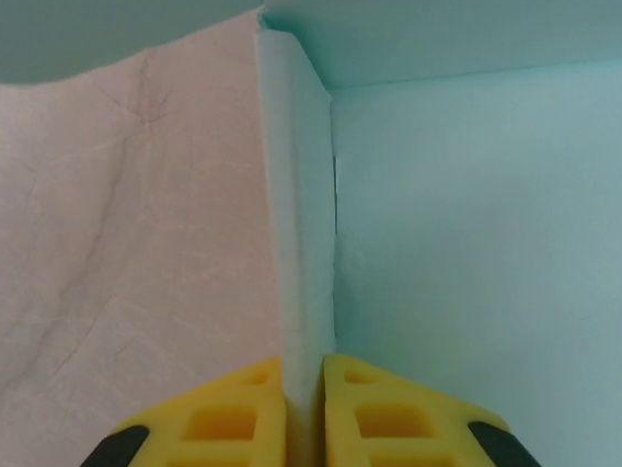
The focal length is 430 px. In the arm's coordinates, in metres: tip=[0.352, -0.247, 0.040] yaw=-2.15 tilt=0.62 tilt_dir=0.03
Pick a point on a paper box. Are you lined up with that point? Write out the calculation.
Paper box: at (494, 259)
Spot straight below the gripper: (336, 353)
Offset right in the picture ≈ 0.038 m
Offset up in the picture ≈ 0.025 m
Picture right, in the arm's axes = (cos(yaw), sin(yaw)) = (cos(-2.15), sin(-2.15)) = (-0.547, -0.837)
Picture up, in the arm's axes = (-sin(yaw), cos(yaw)) = (0.837, -0.547)
Move = offset right * picture right + offset up * picture up = 0.038 * (-0.547, -0.837) + 0.025 * (0.837, -0.547) = (0.000, -0.045) m
New position = tip + move = (0.352, -0.247) + (0.000, -0.045) = (0.352, -0.292) m
Length of the move = sqrt(0.000^2 + (-0.045)^2) = 0.045 m
Lined up (within 0.02 m)? 0.045 >= 0.02, so no
